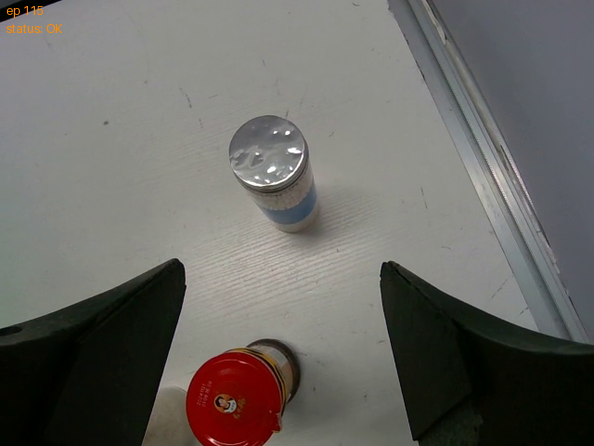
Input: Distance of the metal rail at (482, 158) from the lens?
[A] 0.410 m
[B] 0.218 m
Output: [A]
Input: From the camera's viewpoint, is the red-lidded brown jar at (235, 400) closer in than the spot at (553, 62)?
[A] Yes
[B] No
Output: [A]
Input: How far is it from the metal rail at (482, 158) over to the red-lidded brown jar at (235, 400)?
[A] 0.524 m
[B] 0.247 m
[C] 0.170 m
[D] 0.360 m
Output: [D]
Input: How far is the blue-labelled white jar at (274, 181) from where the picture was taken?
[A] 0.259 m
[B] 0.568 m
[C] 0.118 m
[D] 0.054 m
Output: [A]
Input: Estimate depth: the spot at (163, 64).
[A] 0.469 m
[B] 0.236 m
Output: [A]
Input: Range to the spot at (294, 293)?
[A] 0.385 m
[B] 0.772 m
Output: [A]
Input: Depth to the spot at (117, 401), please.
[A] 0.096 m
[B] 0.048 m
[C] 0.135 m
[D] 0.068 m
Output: [A]
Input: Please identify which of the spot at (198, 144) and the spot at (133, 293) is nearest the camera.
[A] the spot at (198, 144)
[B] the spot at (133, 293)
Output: [B]
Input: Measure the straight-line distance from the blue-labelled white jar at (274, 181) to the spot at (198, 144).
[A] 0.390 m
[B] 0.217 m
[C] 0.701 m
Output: [B]
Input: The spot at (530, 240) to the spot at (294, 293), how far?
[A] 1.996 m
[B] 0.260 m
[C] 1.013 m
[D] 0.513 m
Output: [B]
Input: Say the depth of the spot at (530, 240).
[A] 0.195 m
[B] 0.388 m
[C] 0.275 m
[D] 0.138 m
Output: [B]
